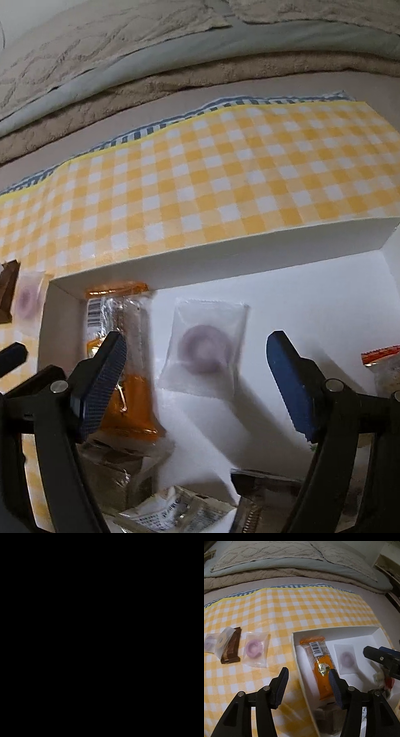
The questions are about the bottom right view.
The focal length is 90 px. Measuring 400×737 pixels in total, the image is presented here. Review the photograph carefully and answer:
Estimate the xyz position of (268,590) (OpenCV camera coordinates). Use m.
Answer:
(-0.121, -0.173, 0.302)

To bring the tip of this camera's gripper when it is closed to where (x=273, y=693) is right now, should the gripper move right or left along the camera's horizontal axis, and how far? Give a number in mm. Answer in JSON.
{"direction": "left", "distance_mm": 32}

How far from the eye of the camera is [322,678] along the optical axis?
0.17m

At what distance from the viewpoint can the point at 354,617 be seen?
0.33 m

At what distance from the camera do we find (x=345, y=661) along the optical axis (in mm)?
223

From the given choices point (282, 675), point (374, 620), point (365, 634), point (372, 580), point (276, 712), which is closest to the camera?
point (282, 675)

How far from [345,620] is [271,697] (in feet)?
1.04

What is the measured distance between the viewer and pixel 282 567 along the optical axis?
39.6cm

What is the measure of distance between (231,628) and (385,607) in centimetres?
101.2

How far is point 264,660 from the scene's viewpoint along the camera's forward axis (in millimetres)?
198

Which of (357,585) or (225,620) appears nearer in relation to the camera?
(225,620)

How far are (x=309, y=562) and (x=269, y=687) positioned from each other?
0.58 meters

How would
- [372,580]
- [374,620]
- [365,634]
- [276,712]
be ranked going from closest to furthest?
[276,712], [365,634], [374,620], [372,580]

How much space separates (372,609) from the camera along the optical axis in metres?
0.45

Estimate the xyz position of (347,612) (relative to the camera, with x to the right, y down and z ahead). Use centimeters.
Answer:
(16.8, -10.1, 33.0)

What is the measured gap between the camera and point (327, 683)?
0.17m

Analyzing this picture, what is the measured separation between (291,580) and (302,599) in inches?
7.82

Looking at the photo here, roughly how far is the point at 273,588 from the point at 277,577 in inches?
6.92

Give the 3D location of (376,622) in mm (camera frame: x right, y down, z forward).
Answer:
(348, -83, 357)

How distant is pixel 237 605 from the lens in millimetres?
260

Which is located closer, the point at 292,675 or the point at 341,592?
the point at 292,675

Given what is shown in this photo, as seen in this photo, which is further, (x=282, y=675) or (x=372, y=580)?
(x=372, y=580)

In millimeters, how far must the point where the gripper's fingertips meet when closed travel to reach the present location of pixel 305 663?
77

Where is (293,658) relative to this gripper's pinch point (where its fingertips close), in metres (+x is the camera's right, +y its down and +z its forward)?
(-0.026, 0.001, 0.084)

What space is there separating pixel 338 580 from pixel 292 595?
15.68 inches

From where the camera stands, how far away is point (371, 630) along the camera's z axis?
0.27 m

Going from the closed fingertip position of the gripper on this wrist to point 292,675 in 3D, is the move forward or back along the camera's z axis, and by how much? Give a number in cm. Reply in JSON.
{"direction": "forward", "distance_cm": 6.6}
